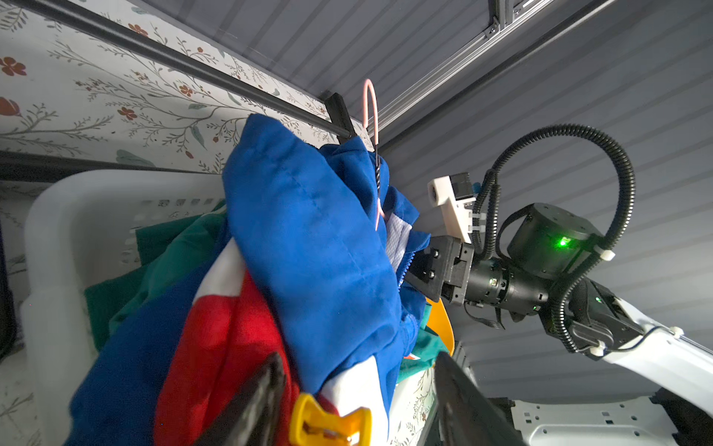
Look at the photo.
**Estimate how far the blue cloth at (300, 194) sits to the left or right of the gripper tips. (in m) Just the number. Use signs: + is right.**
-0.027

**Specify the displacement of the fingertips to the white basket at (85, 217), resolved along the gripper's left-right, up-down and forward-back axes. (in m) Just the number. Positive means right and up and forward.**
(-0.155, +0.026, +0.067)

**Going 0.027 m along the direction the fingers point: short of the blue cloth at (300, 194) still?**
yes

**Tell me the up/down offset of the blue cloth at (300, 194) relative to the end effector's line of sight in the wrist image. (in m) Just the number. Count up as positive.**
+0.045

